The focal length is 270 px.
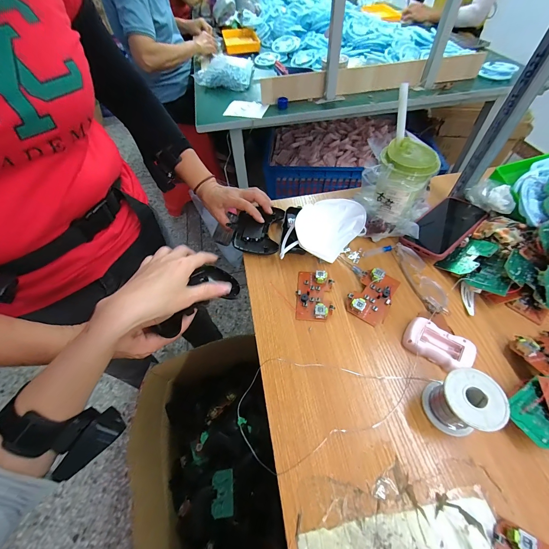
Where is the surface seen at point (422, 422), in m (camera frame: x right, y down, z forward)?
(0.184, 0.184, 0.336)

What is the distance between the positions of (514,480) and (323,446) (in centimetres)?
21.2

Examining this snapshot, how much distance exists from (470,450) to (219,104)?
1.154 metres

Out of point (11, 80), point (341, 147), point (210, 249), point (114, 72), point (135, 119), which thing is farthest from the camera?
point (210, 249)

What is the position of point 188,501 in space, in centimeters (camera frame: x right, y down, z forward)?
(-23.1, 61.1, 73.0)

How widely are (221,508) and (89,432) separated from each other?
571 millimetres

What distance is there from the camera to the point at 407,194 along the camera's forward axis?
46.1cm

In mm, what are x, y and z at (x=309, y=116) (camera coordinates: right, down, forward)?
(114, -513, 877)

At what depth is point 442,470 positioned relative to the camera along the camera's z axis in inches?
12.14

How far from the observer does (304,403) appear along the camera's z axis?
35.3 centimetres

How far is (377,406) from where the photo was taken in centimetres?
34.8

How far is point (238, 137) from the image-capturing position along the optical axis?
3.030ft

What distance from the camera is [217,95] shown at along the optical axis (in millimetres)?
983

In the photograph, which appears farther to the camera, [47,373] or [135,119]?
[135,119]

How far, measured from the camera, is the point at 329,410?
34.7 cm

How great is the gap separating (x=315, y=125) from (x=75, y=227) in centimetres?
139.2

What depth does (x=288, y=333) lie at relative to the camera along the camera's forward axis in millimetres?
411

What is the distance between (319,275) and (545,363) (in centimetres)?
31.5

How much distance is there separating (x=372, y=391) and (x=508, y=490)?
0.535 feet

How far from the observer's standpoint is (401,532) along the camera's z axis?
278mm

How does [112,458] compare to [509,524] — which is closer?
[509,524]

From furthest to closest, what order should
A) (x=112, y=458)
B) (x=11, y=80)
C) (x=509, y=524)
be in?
1. (x=112, y=458)
2. (x=509, y=524)
3. (x=11, y=80)

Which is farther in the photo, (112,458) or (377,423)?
(112,458)
